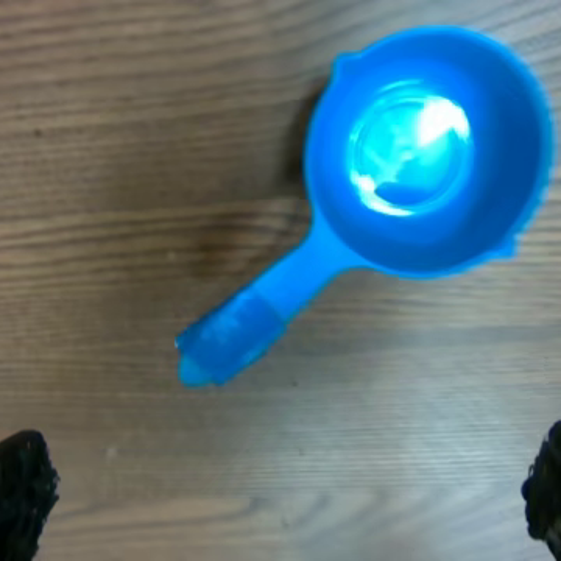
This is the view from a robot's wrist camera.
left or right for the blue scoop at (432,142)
right
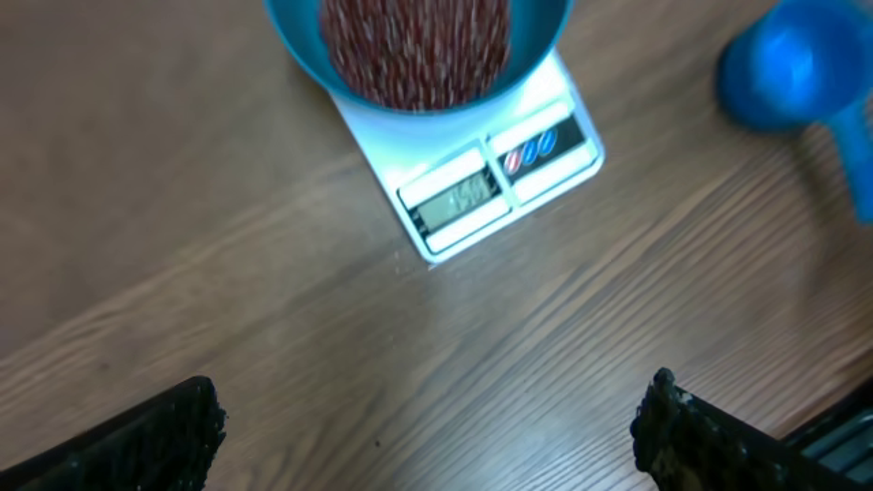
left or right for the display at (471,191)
right
